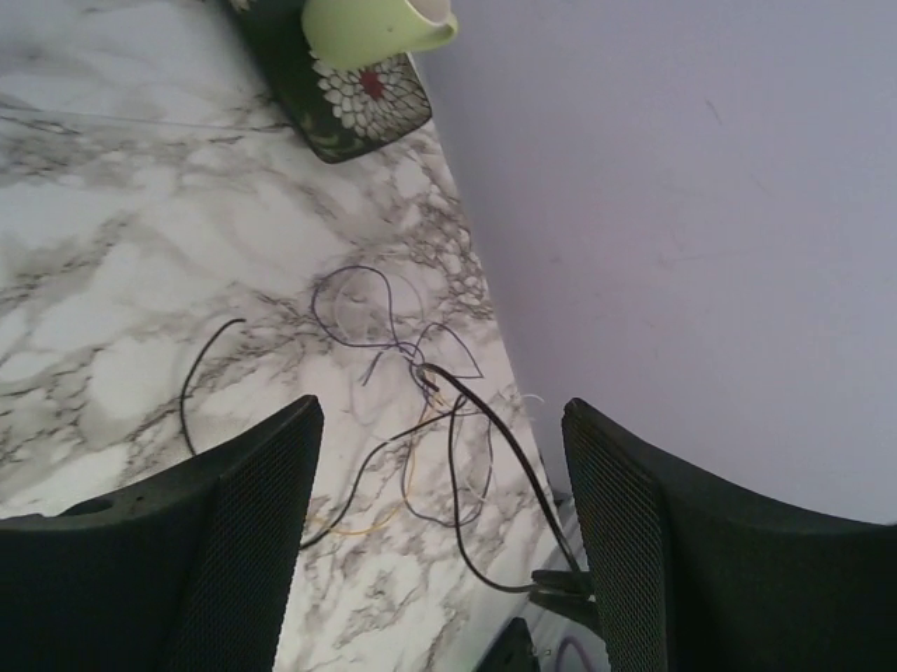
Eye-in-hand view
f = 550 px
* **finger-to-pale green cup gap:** 38.6 centimetres.
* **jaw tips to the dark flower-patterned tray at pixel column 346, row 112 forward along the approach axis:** 37.4 centimetres.
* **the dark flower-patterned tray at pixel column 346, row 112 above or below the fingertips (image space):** Above.
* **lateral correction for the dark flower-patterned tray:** Left.
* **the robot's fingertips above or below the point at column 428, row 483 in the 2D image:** Above.
